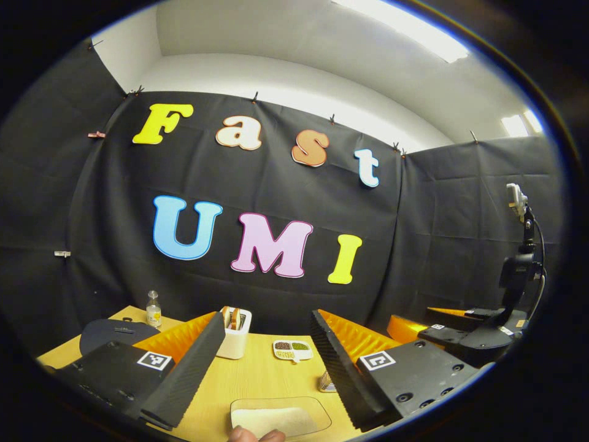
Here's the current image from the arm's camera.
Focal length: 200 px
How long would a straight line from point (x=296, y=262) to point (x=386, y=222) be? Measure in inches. approx. 22.8 inches
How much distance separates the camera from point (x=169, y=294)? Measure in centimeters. approx. 71.5 centimeters
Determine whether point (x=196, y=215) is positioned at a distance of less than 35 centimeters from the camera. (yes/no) no
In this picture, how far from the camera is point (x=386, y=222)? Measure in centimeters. approx. 104.1 centimeters
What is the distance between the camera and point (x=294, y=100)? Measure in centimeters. approx. 97.7 centimeters
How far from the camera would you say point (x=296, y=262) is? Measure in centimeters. approx. 89.0 centimeters
